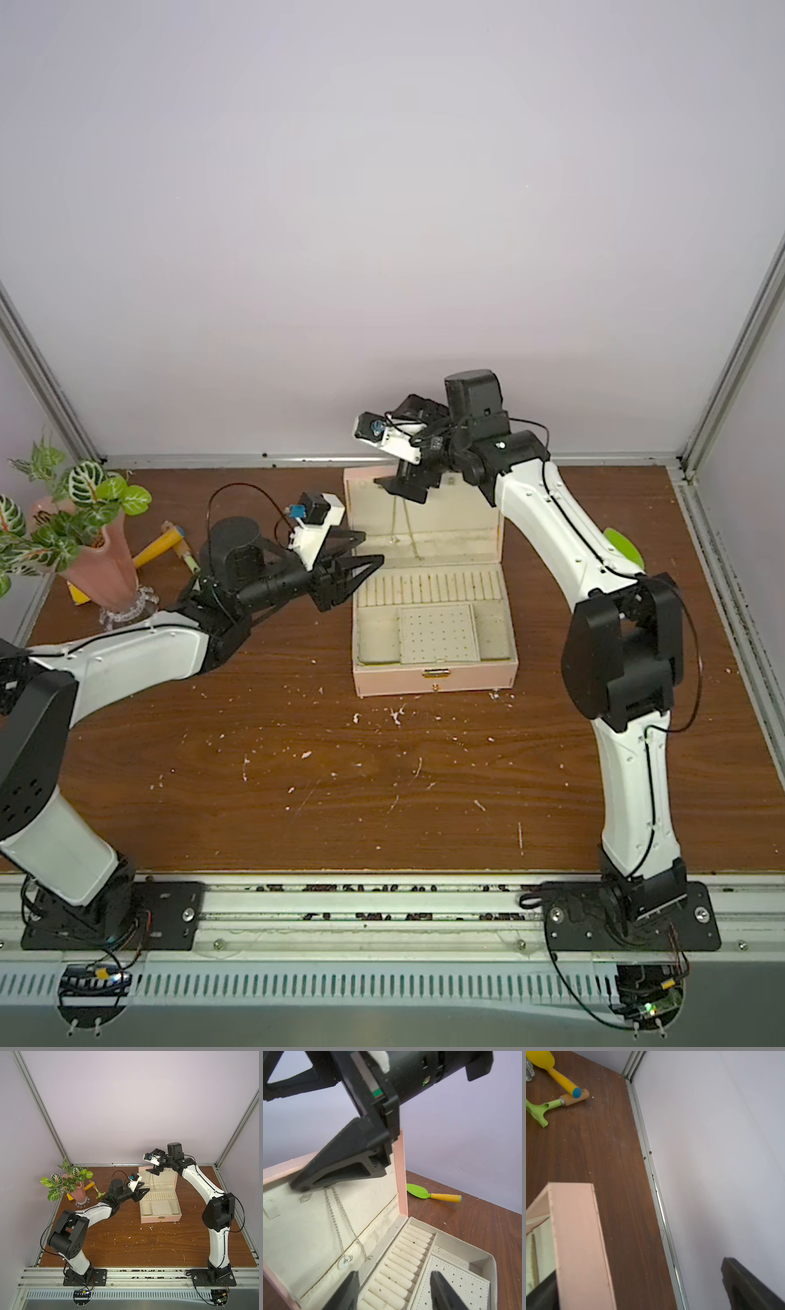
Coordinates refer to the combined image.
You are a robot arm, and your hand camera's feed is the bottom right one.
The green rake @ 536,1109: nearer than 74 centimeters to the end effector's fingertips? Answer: yes
